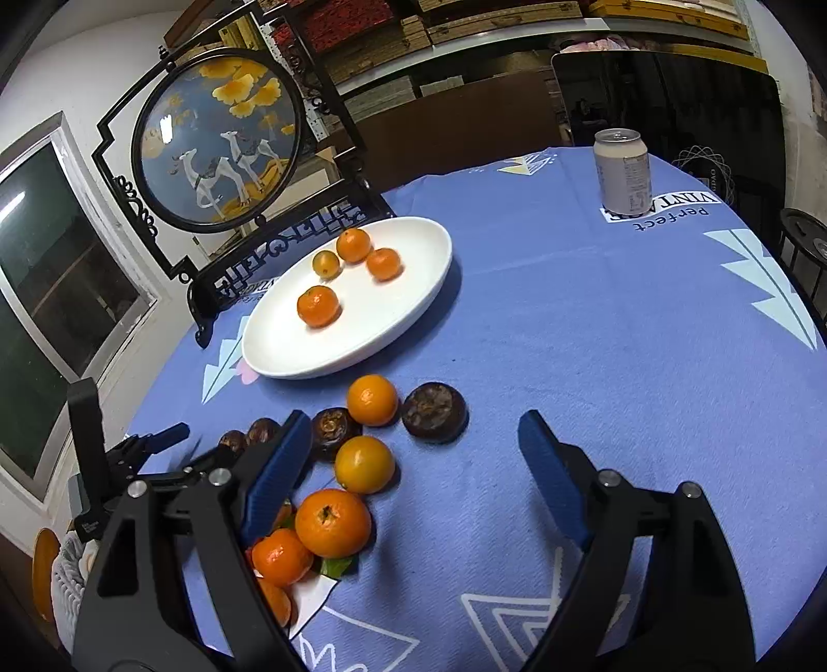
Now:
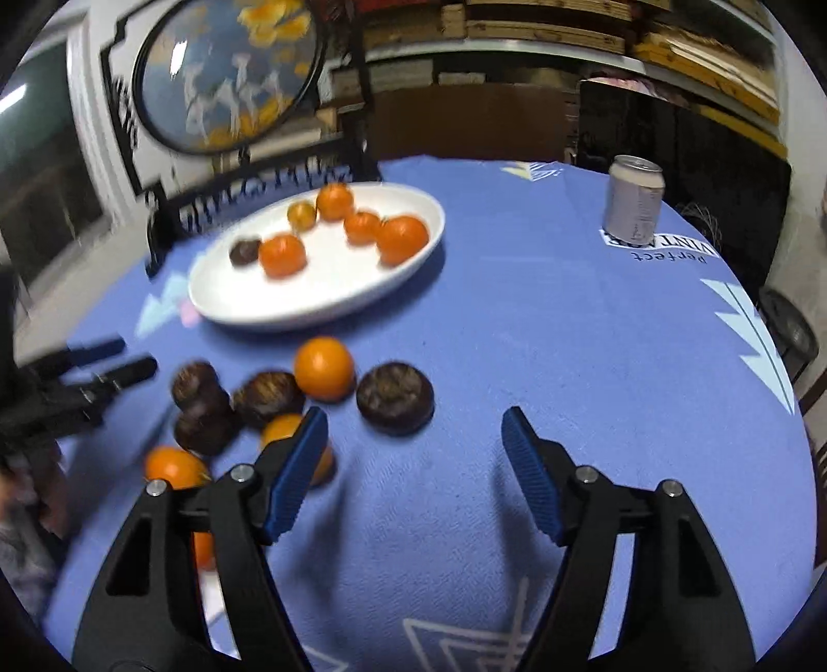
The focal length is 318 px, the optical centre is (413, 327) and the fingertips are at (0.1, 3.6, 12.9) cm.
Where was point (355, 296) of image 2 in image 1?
[387, 329]
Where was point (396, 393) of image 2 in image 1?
[432, 409]
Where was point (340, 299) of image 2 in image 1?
[375, 335]
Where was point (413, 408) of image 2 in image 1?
[448, 419]
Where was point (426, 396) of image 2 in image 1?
[458, 407]
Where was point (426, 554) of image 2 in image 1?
[473, 539]
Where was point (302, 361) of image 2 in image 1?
[352, 396]
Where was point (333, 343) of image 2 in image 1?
[375, 376]
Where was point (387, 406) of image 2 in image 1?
[427, 422]
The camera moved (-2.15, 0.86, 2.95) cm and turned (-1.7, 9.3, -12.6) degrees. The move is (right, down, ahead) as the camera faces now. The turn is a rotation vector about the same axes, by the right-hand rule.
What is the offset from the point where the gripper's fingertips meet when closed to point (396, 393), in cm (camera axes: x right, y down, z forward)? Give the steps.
Match in image 1: (432, 409)
Lens distortion: small
Without the rotation = (432, 409) rotated by (1.7, -9.3, 12.6) degrees = (363, 396)
Disparity in x = 363 - 396 = -33 px
Pixels from centre = 363 - 413 = -50 px
Depth = (focal length × move right - pixels from centre × move ahead) / disparity = (318 × (-2.15) - (-50) × 2.95) / (-33) = (-683.7 - (-147.5)) / (-33) = -536.2 / (-33) = 16.2 cm
Right of the camera = (x - centre x) × depth / focal length = (396 - 413) × 16.2 / 318 = -0.9 cm
Down from the camera = (y - centre y) × depth / focal length = (393 - 327) × 16.2 / 318 = 3.4 cm
From the fingertips = (right, down, depth) - fingertips = (-0.9, 3.4, 16.2) - (0.1, 3.6, 12.9) = (-1.0, -0.2, 3.3) cm
Between the fingers? no
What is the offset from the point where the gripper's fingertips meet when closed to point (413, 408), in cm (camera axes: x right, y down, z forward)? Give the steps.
Match in image 1: (448, 419)
Lens distortion: small
Without the rotation = (448, 419) rotated by (1.7, -9.3, 12.6) degrees = (377, 409)
Disparity in x = 377 - 413 = -36 px
Pixels from centre = 377 - 413 = -36 px
Depth = (focal length × move right - pixels from centre × move ahead) / disparity = (318 × (-2.15) - (-36) × 2.95) / (-36) = (-683.7 - (-106.2)) / (-36) = -577.5 / (-36) = 16.0 cm
Right of the camera = (x - centre x) × depth / focal length = (413 - 413) × 16.0 / 318 = 0.0 cm
Down from the camera = (y - centre y) × depth / focal length = (408 - 327) × 16.0 / 318 = 4.1 cm
From the fingertips = (right, down, depth) - fingertips = (0.0, 4.1, 16.0) - (0.1, 3.6, 12.9) = (-0.1, 0.5, 3.1) cm
Between the fingers? no
